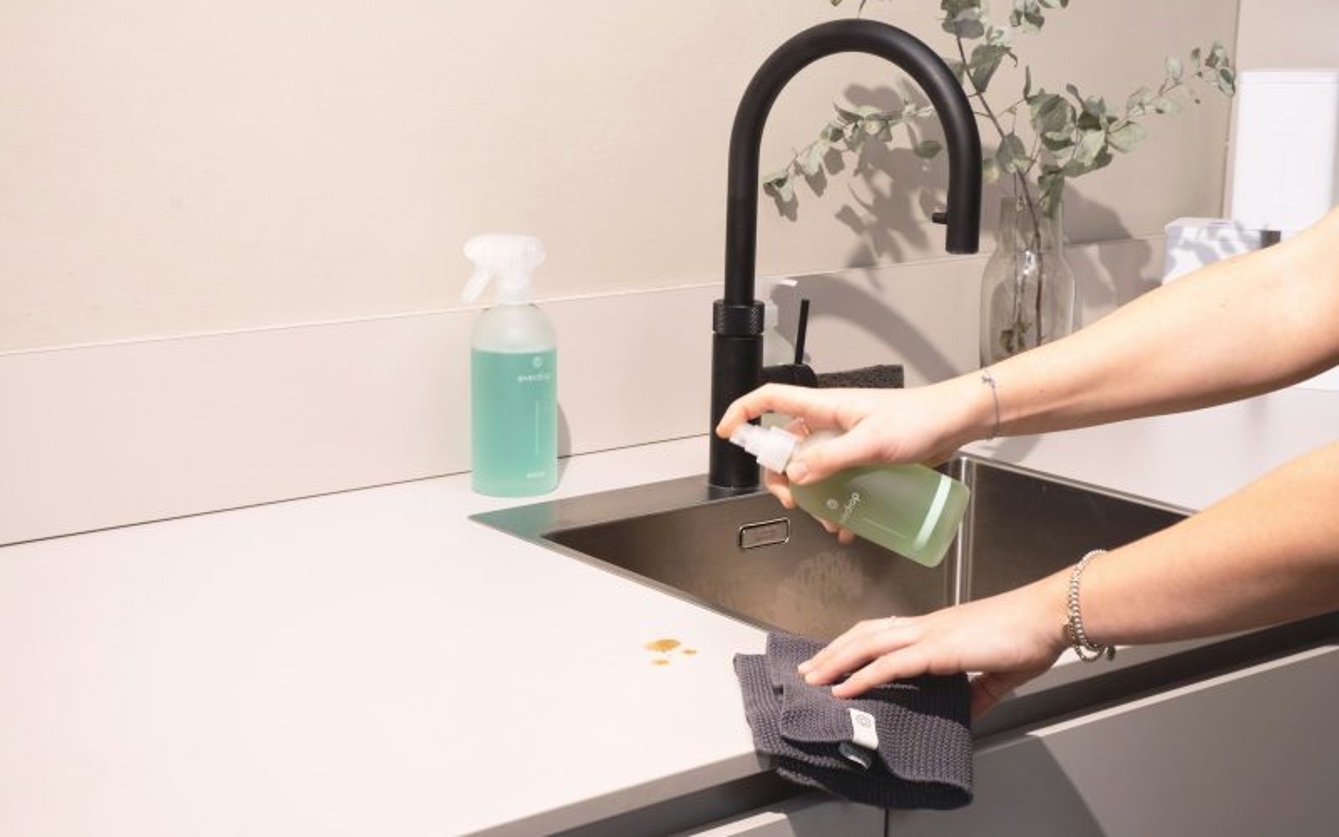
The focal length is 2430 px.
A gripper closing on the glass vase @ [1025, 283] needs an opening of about 0.09 m.
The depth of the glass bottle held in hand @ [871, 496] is 1.76 m.
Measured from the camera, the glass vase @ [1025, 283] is 2.45 m away.
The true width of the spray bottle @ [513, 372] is 0.07 m.
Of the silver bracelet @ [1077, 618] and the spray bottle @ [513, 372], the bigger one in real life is the spray bottle.
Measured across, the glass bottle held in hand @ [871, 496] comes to 0.05 m.
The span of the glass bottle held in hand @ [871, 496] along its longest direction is 0.18 m.
